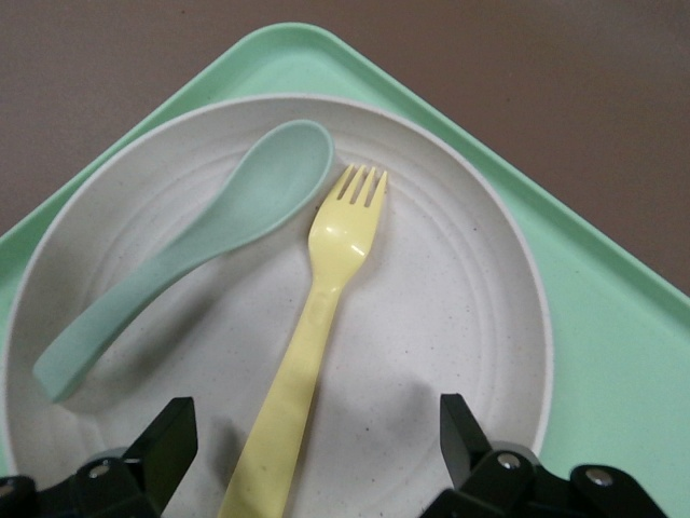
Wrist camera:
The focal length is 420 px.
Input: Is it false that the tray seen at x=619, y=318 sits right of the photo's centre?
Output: no
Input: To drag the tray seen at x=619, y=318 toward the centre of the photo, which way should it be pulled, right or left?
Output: left
